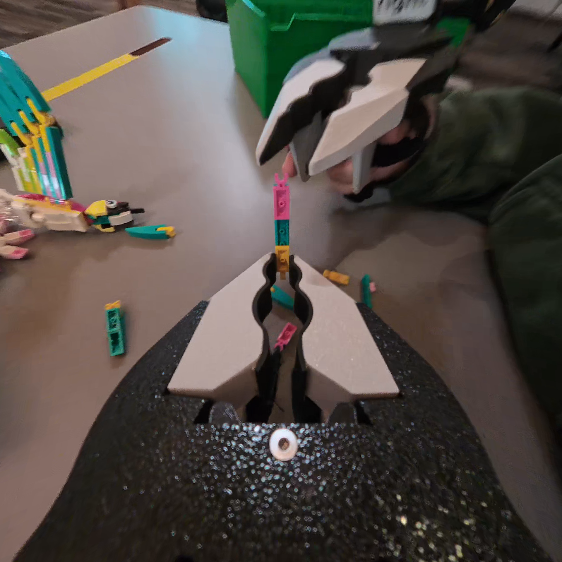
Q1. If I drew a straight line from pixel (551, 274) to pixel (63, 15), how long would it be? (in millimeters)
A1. 4144

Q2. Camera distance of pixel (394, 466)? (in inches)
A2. 1.8

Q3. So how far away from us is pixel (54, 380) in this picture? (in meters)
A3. 0.147

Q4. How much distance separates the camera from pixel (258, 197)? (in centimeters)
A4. 25.0

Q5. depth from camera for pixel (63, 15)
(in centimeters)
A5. 234.3

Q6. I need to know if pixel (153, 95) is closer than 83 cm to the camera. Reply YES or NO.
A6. YES.

